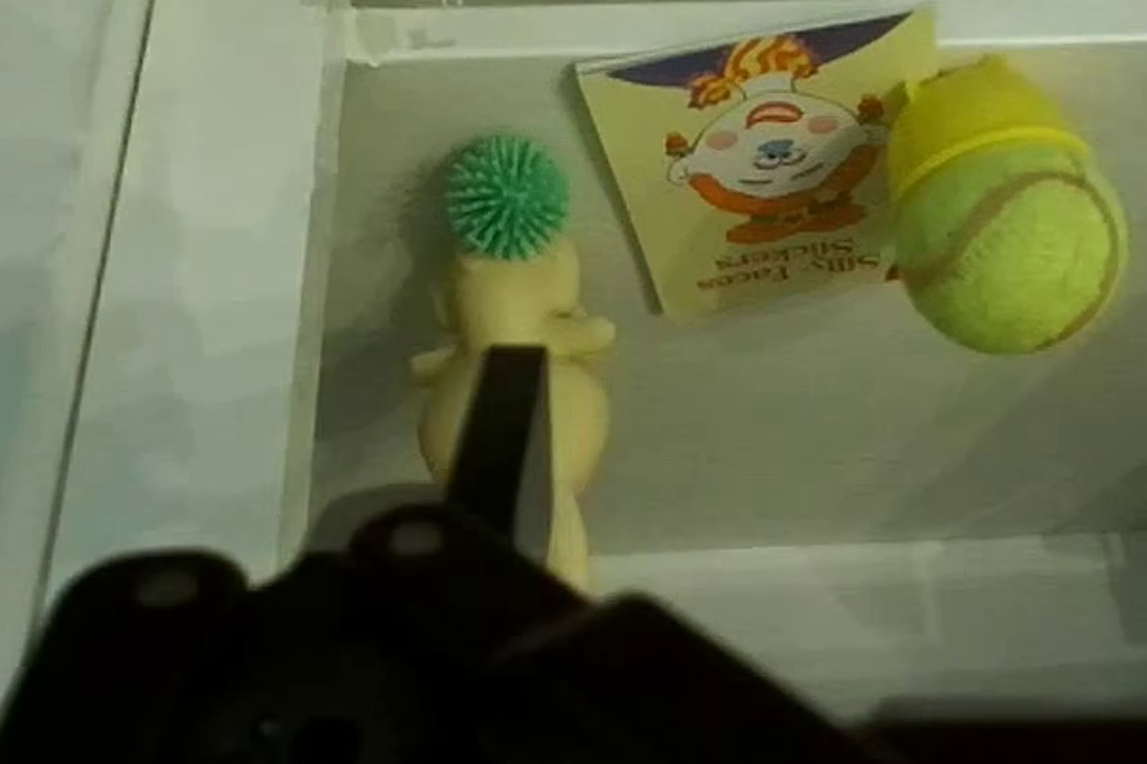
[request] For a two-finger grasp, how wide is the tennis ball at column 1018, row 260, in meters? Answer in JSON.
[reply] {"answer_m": 0.06}
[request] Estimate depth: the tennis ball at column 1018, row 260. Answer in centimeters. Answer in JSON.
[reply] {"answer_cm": 37}
